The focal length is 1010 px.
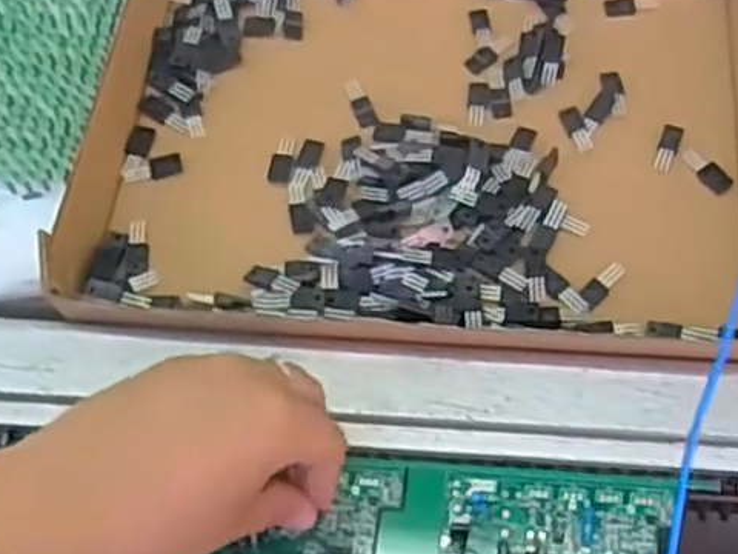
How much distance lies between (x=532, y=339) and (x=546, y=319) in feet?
0.045

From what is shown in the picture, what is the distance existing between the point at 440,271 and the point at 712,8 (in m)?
0.213

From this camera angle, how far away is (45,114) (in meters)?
0.521

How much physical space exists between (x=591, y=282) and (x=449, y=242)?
67 mm

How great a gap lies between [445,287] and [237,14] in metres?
0.199

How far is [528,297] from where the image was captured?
17.66 inches

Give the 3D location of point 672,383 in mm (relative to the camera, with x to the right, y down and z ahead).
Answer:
(127, 45, 408)

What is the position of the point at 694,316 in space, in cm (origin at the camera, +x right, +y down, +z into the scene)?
(14.5, 1.7, 43.5)

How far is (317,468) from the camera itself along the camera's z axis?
0.383m

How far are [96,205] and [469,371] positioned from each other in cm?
19.4

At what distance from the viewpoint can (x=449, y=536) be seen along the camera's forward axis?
392 millimetres

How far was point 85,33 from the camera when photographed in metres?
0.548

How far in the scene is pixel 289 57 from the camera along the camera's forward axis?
0.536 m

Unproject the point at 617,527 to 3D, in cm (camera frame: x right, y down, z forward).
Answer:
(9.9, 9.9, 39.0)

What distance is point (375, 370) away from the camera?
0.429 metres

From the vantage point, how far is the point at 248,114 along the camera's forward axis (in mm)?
519

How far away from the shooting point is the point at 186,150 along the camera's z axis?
0.513 meters
